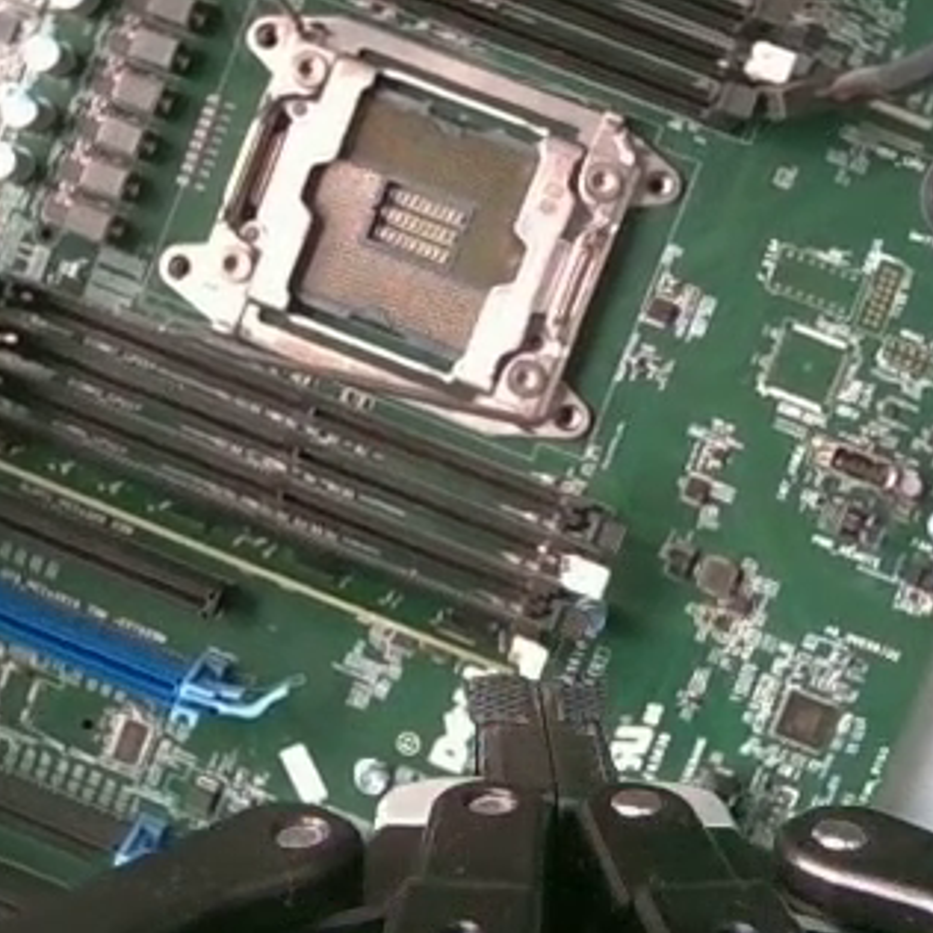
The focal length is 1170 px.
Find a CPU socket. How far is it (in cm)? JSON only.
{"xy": [426, 208], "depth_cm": 26.2}
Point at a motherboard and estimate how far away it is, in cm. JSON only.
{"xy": [314, 290], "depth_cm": 26.3}
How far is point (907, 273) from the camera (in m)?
0.26
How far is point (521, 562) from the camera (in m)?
0.26
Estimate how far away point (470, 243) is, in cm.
26.1
